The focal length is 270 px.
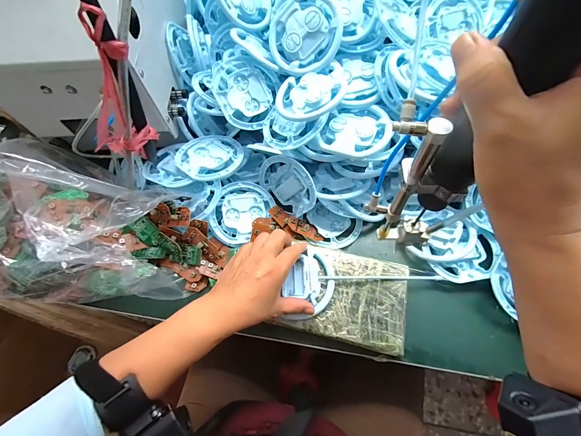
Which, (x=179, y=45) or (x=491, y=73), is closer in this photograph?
(x=491, y=73)

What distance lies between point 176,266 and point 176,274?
0.01 m

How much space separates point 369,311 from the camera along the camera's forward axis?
37.2 cm

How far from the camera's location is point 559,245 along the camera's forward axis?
0.460ft

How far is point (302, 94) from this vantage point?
0.38 metres

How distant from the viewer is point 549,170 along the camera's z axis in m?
0.13

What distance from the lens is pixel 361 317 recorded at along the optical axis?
368 mm

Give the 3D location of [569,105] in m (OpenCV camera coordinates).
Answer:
(0.126, -0.051, 0.124)

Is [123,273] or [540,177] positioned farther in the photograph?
[123,273]

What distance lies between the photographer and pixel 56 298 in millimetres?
380

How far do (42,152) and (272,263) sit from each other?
41.1cm

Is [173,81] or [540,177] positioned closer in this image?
[540,177]

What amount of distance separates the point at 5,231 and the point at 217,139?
0.31 m

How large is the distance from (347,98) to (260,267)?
0.27 m

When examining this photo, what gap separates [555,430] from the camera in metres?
0.14

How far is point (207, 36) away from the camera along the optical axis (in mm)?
469

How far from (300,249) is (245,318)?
0.359 ft

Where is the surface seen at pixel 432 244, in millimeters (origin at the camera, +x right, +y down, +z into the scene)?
(209, 39, 402)

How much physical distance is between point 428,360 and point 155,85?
1.756ft

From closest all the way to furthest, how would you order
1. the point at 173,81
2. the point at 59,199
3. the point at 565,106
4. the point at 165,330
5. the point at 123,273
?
the point at 565,106 < the point at 165,330 < the point at 123,273 < the point at 59,199 < the point at 173,81

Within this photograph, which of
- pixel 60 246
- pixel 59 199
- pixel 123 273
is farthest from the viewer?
pixel 59 199

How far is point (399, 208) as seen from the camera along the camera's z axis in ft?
0.88

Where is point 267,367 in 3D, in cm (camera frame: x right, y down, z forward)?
(-6.1, 39.9, 73.3)
